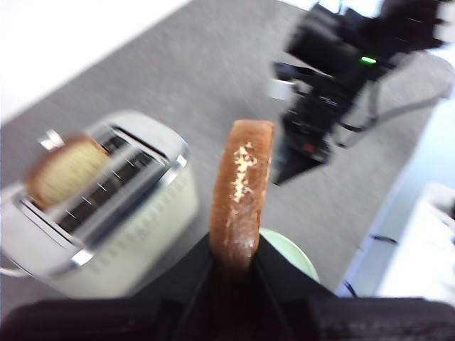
so where's the bread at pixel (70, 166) relative to the camera? x, y, z please, in inches, axes x right, y down, z forward. -> (-8.1, -0.2, 16.2)
Locate the toaster in 3D relative to the camera. Output x, y, z in inches, where the axes are x right, y down, z forward. -> (-6.4, 3.5, 15.0)
